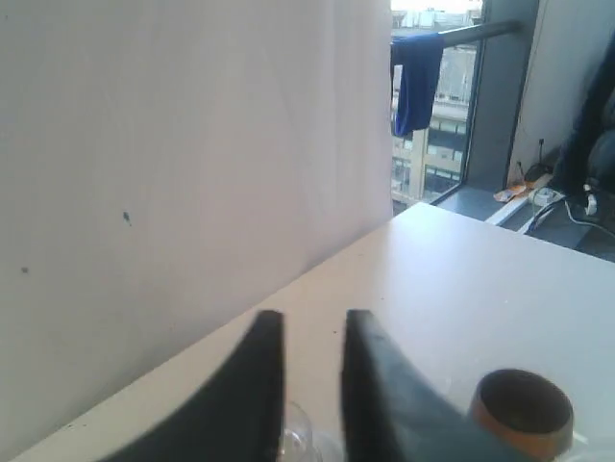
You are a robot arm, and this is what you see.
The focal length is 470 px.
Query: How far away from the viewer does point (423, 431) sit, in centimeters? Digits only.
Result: 6.7
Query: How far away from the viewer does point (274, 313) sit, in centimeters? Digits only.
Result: 57.4
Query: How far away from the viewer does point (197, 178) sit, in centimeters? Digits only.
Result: 49.0
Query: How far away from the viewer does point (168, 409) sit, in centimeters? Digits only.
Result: 45.2
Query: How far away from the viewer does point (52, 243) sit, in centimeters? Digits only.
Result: 39.9
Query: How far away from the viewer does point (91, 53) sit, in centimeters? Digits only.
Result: 37.5
